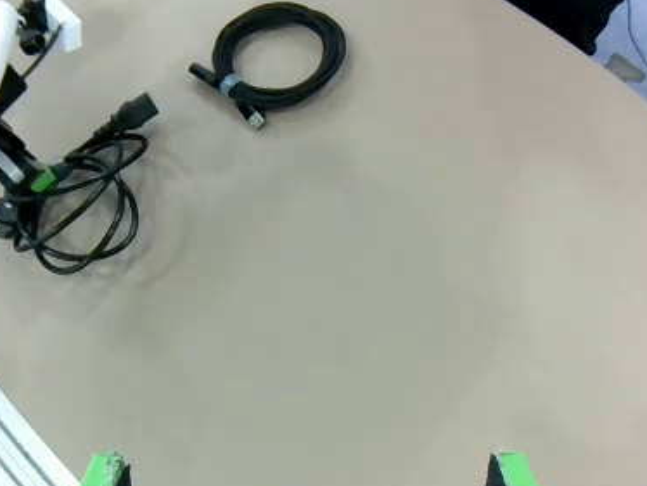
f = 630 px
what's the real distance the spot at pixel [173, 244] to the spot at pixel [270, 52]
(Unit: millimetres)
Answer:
~210mm
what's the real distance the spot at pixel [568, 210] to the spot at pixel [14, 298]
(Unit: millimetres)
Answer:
~494mm
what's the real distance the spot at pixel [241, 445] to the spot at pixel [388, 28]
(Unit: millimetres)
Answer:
~407mm
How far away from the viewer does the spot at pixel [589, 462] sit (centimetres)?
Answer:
~44.3cm
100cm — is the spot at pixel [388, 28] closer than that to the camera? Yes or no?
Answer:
yes
